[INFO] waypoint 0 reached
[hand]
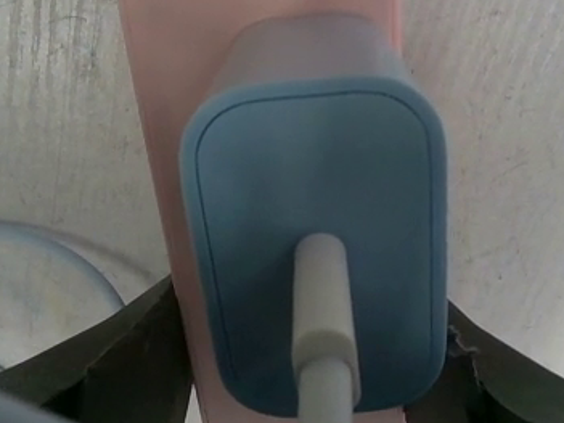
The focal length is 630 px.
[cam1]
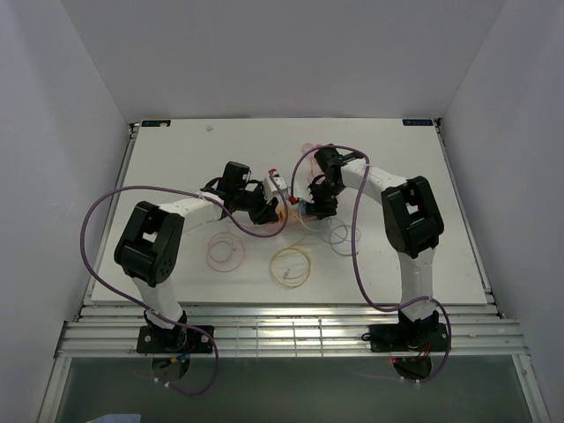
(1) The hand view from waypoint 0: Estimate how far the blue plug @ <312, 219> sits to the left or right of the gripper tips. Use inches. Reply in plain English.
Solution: Maybe 0.2 inches right.
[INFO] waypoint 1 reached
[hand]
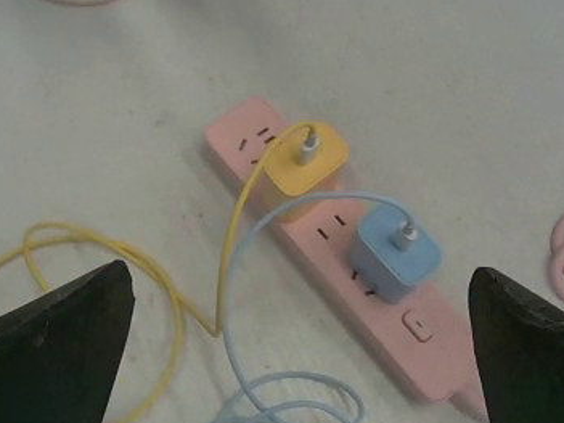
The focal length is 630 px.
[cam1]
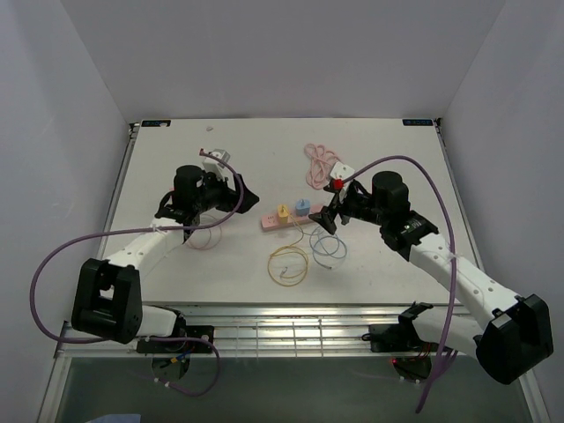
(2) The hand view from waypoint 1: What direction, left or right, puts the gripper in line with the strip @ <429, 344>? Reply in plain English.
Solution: Right, judging by the image.
